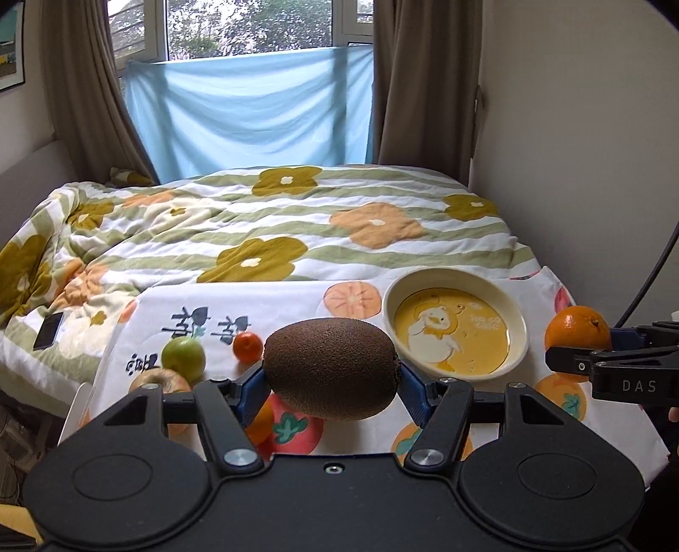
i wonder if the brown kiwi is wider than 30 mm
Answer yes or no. Yes.
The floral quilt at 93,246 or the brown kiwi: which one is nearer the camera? brown kiwi
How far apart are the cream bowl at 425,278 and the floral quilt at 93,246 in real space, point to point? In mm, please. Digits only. 1074
